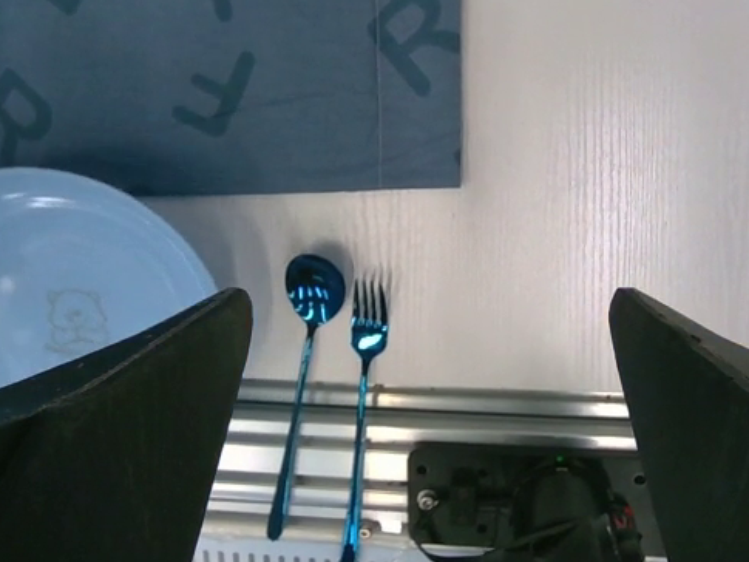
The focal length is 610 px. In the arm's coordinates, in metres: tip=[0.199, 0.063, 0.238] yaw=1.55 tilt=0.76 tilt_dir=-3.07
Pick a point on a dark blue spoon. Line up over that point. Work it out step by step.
Dark blue spoon: pixel (314, 283)
Going straight down, the gripper lands at: (465, 201)
Error right in the picture: about -0.090 m
Error up in the picture: about -0.050 m
Picture right, in the arm's axes = (cos(yaw), sin(yaw)) = (cos(1.55), sin(1.55)) = (0.021, 1.000)
Picture up, in the arm's axes = (-sin(yaw), cos(yaw)) = (-1.000, 0.021)
Move = error right * picture right + error up * picture up = -0.090 * (0.021, 1.000) + (-0.050) * (-1.000, 0.021) = (0.048, -0.091) m
Goal = tip + move = (0.199, 0.063) + (0.048, -0.091) = (0.247, -0.028) m
Distance to move = sqrt(0.048^2 + (-0.091)^2) = 0.103 m
Lined up to begin with (within 0.02 m)? 0.103 >= 0.02, so no
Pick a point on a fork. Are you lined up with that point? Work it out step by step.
Fork: pixel (369, 318)
Going straight down, the gripper lands at: (465, 201)
Error right in the picture: about -0.060 m
Error up in the picture: about -0.077 m
Picture right, in the arm's axes = (cos(yaw), sin(yaw)) = (cos(1.55), sin(1.55)) = (0.021, 1.000)
Picture up, in the arm's axes = (-sin(yaw), cos(yaw)) = (-1.000, 0.021)
Move = error right * picture right + error up * picture up = -0.060 * (0.021, 1.000) + (-0.077) * (-1.000, 0.021) = (0.076, -0.062) m
Goal = tip + move = (0.199, 0.063) + (0.076, -0.062) = (0.275, 0.001) m
Distance to move = sqrt(0.076^2 + (-0.062)^2) = 0.098 m
Lined up (within 0.02 m)? 0.098 >= 0.02, so no
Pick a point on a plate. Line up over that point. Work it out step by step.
Plate: pixel (64, 267)
Going straight down, the gripper lands at: (465, 201)
Error right in the picture: about -0.261 m
Error up in the picture: about -0.047 m
Picture right, in the arm's axes = (cos(yaw), sin(yaw)) = (cos(1.55), sin(1.55)) = (0.021, 1.000)
Picture up, in the arm's axes = (-sin(yaw), cos(yaw)) = (-1.000, 0.021)
Move = error right * picture right + error up * picture up = -0.261 * (0.021, 1.000) + (-0.047) * (-1.000, 0.021) = (0.042, -0.262) m
Goal = tip + move = (0.199, 0.063) + (0.042, -0.262) = (0.241, -0.199) m
Distance to move = sqrt(0.042^2 + (-0.262)^2) = 0.265 m
Lined up to begin with (within 0.02 m)? 0.265 >= 0.02, so no
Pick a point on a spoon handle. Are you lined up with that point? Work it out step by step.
Spoon handle: pixel (280, 504)
Going straight down, the gripper lands at: (465, 201)
Error right in the picture: about -0.124 m
Error up in the picture: about -0.210 m
Picture right, in the arm's axes = (cos(yaw), sin(yaw)) = (cos(1.55), sin(1.55)) = (0.021, 1.000)
Picture up, in the arm's axes = (-sin(yaw), cos(yaw)) = (-1.000, 0.021)
Move = error right * picture right + error up * picture up = -0.124 * (0.021, 1.000) + (-0.210) * (-1.000, 0.021) = (0.207, -0.128) m
Goal = tip + move = (0.199, 0.063) + (0.207, -0.128) = (0.406, -0.065) m
Distance to move = sqrt(0.207^2 + (-0.128)^2) = 0.243 m
Lined up (within 0.02 m)? 0.243 >= 0.02, so no
